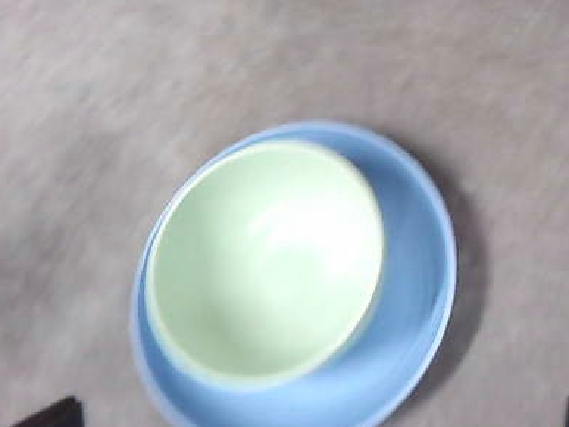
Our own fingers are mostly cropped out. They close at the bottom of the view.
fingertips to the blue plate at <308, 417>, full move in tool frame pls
Move the gripper 0.4in left, 5.4in down and 7.8in forward.
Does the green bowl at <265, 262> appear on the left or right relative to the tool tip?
I'd say left.
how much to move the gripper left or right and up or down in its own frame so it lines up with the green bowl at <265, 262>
The sideways and vertical offset from the gripper's axis to the green bowl at <265, 262> is 1.4in left and 2.9in down.
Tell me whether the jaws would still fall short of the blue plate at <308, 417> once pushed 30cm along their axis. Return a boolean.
False
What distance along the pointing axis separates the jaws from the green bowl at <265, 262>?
Approx. 10.4in.
